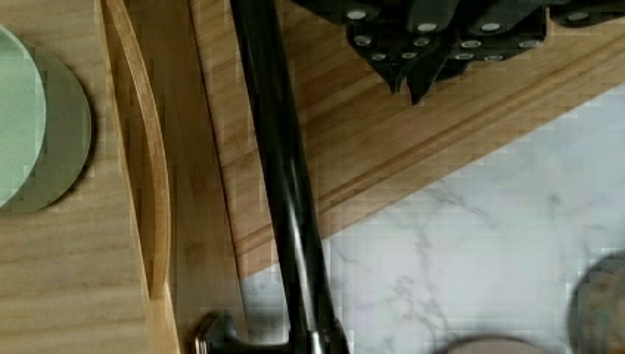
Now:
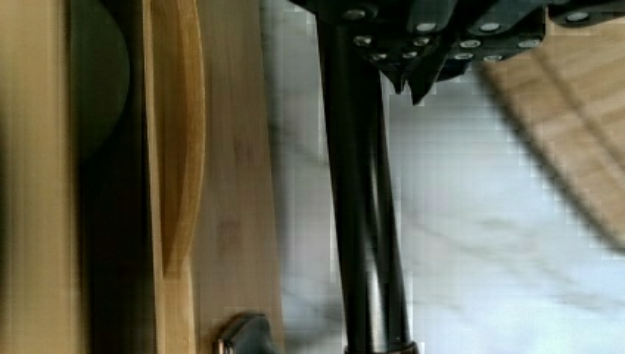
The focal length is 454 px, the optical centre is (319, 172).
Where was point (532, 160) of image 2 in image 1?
hidden
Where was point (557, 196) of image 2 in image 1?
hidden
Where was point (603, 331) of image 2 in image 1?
hidden
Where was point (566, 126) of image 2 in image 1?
hidden
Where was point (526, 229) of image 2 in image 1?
hidden
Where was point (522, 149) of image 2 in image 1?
hidden
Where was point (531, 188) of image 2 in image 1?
hidden
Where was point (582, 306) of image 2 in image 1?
hidden
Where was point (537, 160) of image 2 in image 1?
hidden
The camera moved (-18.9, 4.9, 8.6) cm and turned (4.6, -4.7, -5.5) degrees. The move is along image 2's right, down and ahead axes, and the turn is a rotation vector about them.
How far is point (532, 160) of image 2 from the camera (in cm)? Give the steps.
Same point in image 1: hidden, so can't triangulate
Estimated depth ≈ 22.4 cm
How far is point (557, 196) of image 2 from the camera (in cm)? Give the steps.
Same point in image 1: hidden, so can't triangulate
Estimated depth ≈ 22.0 cm
